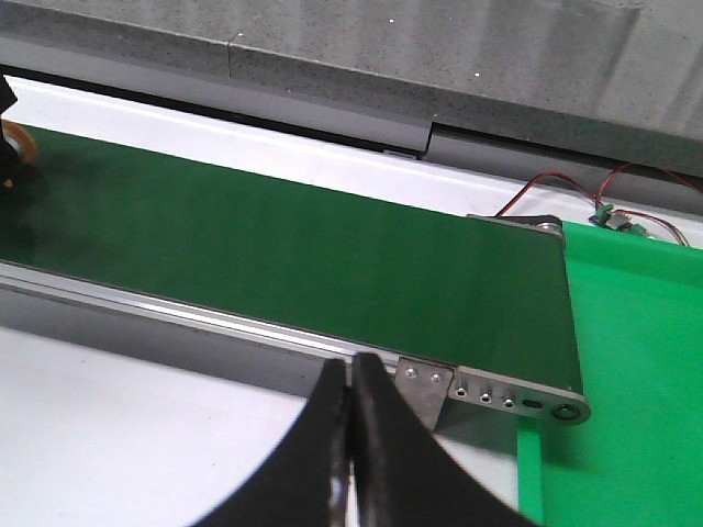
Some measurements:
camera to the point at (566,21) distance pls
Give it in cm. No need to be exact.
74 cm.
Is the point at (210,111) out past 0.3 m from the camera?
Yes.
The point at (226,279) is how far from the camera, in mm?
354 mm.
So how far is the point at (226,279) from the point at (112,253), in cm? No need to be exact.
8 cm.
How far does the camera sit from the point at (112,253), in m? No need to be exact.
0.36 m.
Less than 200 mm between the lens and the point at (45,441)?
No.
